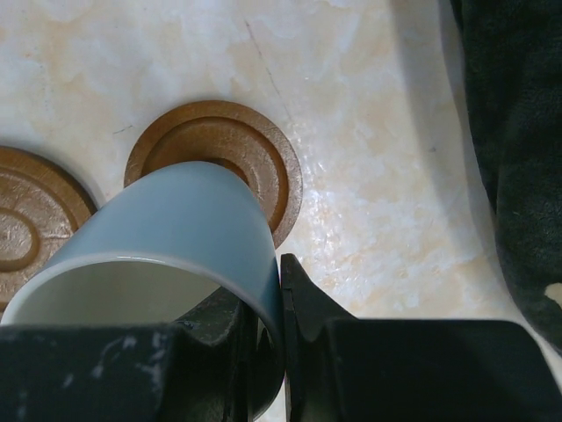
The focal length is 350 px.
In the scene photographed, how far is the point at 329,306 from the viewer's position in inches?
3.49

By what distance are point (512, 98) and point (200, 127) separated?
6.78 inches

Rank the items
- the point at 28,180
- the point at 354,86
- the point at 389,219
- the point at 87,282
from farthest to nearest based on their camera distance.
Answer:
1. the point at 389,219
2. the point at 354,86
3. the point at 28,180
4. the point at 87,282

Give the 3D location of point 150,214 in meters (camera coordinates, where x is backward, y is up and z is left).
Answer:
(-0.107, 0.000, 0.041)

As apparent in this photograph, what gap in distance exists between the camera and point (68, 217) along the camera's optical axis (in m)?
0.203

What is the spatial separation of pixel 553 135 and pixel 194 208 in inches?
6.69

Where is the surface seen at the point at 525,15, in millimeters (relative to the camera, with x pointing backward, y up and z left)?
(-154, 89, -110)

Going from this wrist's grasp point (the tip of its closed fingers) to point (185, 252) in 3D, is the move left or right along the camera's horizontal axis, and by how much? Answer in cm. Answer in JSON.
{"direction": "left", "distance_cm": 2.2}

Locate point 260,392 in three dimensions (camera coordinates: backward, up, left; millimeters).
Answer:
(-111, -58, 7)

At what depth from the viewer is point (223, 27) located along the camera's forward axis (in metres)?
0.201

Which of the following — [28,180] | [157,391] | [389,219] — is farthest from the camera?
[389,219]

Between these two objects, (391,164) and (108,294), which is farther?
(391,164)

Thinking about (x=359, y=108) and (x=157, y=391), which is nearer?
(x=157, y=391)

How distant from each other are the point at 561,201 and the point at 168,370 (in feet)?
0.665

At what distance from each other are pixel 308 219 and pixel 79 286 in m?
0.154

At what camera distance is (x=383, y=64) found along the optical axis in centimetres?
22.4

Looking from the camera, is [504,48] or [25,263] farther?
[25,263]

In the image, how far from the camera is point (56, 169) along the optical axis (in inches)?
7.79

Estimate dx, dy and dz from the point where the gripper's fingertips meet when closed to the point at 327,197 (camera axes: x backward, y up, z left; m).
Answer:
(-0.092, 0.032, -0.037)

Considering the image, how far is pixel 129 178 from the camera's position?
20.3 cm

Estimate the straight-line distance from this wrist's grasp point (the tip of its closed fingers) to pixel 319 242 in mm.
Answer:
104

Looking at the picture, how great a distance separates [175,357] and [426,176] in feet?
0.816

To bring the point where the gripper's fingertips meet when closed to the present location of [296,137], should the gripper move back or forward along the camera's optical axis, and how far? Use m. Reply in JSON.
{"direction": "forward", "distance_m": 0.077}

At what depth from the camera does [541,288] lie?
231mm

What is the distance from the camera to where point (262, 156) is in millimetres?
214

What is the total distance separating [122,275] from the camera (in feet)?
0.466
